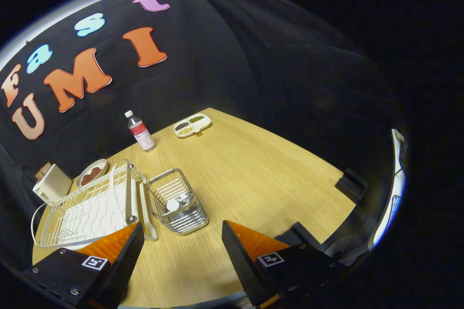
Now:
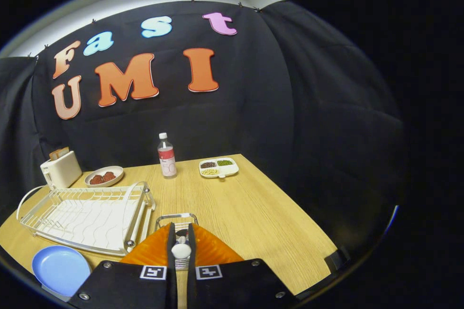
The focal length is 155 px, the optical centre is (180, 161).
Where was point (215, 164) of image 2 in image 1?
[188, 123]
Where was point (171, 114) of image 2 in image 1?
[131, 93]
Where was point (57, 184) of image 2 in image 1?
[53, 199]
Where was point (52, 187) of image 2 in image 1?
[51, 203]
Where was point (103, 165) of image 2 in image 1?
[87, 164]
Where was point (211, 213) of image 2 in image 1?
[199, 167]
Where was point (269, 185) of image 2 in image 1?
[245, 128]
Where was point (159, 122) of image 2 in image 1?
[122, 104]
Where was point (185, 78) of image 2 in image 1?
[132, 58]
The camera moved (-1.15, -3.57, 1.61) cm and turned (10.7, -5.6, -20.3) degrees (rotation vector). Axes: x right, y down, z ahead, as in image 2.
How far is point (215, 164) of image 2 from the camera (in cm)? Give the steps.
Same point in image 1: (188, 123)
Lens distortion: too large to triangulate
Estimated depth ≈ 59.4 cm
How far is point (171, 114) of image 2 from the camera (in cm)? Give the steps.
Same point in image 1: (131, 93)
Lens distortion: too large to triangulate
Estimated depth ≈ 71.1 cm
